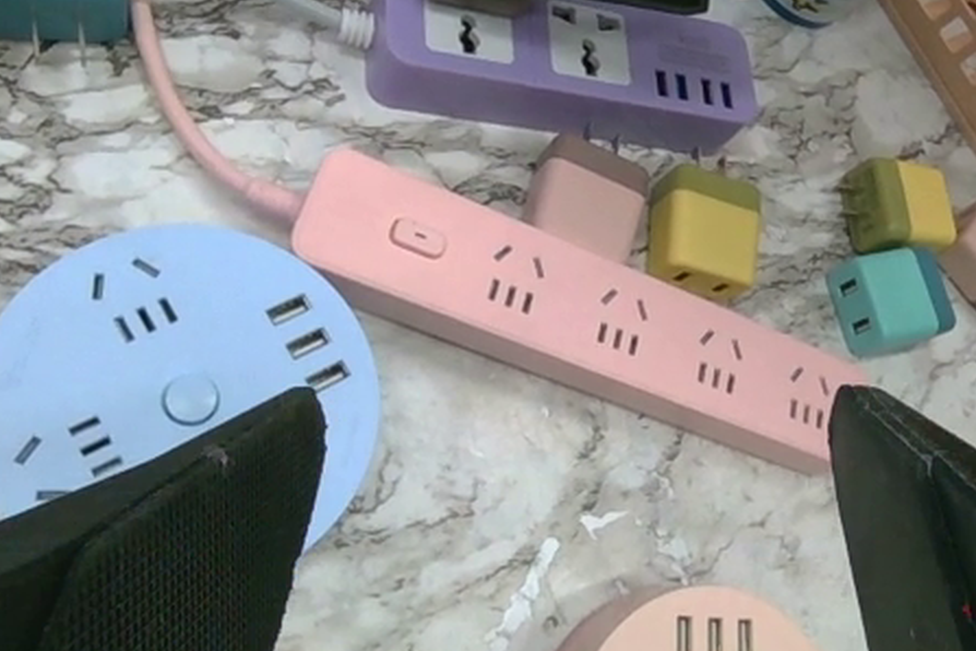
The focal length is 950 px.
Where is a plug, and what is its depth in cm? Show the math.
Pixel: (584, 202)
Endpoints: (536, 173), (644, 220)
Size in pixels = √((644 - 536)² + (220 - 173)²) = 118 px
Physical size ≈ 4.5 cm
Distance = focal length · physical size / size in pixels = 950 · 4.5 / 118 = 36.2 cm
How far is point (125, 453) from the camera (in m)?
0.256
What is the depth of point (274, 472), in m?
0.126
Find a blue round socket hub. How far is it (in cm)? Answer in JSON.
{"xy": [180, 320], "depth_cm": 27.4}
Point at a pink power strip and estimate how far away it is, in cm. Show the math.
Pixel: (431, 261)
Endpoints: (549, 377), (599, 258)
Size in pixels = √((599 - 549)² + (377 - 258)²) = 129 px
Physical size ≈ 4.7 cm
Distance = focal length · physical size / size in pixels = 950 · 4.7 / 129 = 34.6 cm
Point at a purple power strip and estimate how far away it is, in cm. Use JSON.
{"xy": [603, 70], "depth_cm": 37.4}
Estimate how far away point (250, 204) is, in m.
0.324
